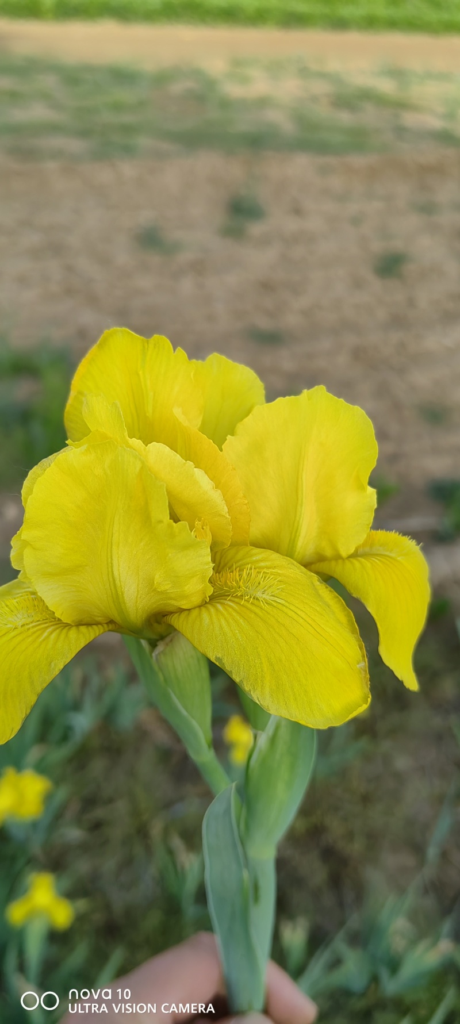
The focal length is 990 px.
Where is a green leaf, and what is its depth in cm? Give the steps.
Pixel: (232, 903)
Opposite edges: (217, 797), (246, 1012)
Apparent size = sqrt((246 - 217)**2 + (1012 - 797)**2) = 217 px
Actual size ~ 5.8 cm
Depth = focal length * actual size / apparent size = 990 * 5.8 / 217 = 26.5 cm
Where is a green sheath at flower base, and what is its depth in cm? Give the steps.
Pixel: (276, 785)
Opposite edges: (255, 856), (293, 722)
Apparent size = sqrt((293 - 255)**2 + (856 - 722)**2) = 139 px
Actual size ~ 3.5 cm
Depth = focal length * actual size / apparent size = 990 * 3.5 / 139 = 24.9 cm
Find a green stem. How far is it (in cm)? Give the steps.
Pixel: (177, 717)
Opposite edges: (126, 637), (225, 789)
Apparent size = sqrt((225 - 126)**2 + (789 - 637)**2) = 181 px
Actual size ~ 4.5 cm
Depth = focal length * actual size / apparent size = 990 * 4.5 / 181 = 24.6 cm
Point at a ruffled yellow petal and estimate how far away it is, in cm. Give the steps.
Pixel: (281, 638)
Opposite edges: (213, 576), (361, 710)
Apparent size = sqrt((361 - 213)**2 + (710 - 576)**2) = 200 px
Actual size ~ 4.3 cm
Depth = focal length * actual size / apparent size = 990 * 4.3 / 200 = 21.3 cm
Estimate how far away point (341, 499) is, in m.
0.234
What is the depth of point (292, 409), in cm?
22.8
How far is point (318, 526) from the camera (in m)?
0.237
